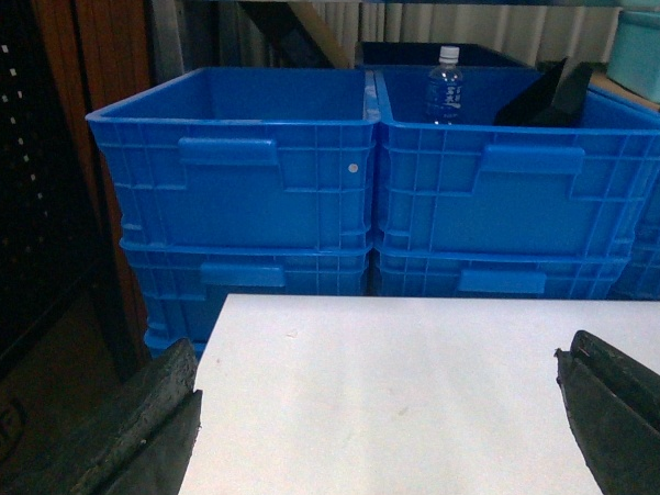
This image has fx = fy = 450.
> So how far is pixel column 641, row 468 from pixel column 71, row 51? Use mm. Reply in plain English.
Going straight from pixel column 641, row 468 to pixel column 71, row 51 covers 985 millimeters.
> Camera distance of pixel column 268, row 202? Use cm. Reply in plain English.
The estimated depth of pixel column 268, row 202 from the camera is 50.7 centimeters.
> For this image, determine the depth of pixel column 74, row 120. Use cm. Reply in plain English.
Pixel column 74, row 120 is at a depth of 86.9 centimeters.
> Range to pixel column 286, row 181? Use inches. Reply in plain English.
The depth of pixel column 286, row 181 is 19.4 inches.
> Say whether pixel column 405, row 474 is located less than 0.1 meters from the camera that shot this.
no
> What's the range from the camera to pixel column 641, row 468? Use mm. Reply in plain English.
In camera coordinates, pixel column 641, row 468 has a depth of 77 millimeters.
